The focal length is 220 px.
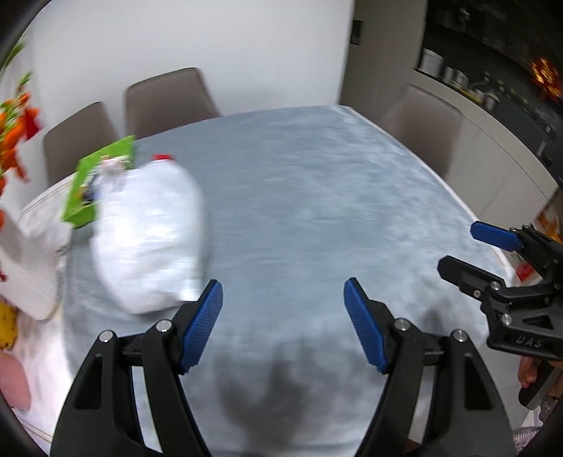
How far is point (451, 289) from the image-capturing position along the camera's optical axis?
24.3cm

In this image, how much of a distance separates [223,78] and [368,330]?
113.5 centimetres

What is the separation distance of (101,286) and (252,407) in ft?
0.826

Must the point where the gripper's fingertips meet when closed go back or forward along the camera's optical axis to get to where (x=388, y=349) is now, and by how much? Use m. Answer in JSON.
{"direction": "back", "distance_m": 0.067}

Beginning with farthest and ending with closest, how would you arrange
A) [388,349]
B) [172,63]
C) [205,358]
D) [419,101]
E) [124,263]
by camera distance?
[419,101]
[172,63]
[205,358]
[124,263]
[388,349]

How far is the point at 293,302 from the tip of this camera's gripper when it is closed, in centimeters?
11.4

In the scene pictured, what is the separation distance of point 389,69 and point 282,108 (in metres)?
2.089

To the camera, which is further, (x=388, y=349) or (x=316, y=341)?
(x=316, y=341)

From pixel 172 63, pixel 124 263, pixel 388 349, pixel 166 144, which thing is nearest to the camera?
pixel 388 349

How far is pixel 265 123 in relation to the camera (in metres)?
0.495

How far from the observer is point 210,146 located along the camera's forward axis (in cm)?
42.2

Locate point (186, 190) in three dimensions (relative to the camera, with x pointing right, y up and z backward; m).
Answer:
(-0.104, 0.042, -0.216)

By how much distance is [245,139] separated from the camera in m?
0.442

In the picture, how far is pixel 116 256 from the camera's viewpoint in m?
0.147

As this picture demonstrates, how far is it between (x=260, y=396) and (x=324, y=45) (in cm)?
141.3

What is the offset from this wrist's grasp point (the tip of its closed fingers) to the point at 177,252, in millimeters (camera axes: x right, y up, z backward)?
(-91, 14, -44)

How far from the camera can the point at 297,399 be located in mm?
165

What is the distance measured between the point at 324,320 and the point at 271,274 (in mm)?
83

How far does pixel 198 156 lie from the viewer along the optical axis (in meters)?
0.397

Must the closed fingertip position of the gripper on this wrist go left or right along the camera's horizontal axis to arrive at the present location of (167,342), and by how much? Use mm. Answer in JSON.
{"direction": "left", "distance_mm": 43}

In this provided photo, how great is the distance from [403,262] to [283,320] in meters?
0.186

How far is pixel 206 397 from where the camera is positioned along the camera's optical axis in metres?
0.158

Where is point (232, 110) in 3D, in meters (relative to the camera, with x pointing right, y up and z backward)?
(-0.263, 0.625, -0.996)

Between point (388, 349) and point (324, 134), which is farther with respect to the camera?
point (324, 134)

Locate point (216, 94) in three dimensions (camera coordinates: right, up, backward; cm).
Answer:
(-32.6, 66.6, -88.9)

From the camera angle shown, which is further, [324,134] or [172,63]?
[172,63]

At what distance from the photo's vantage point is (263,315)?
0.728ft
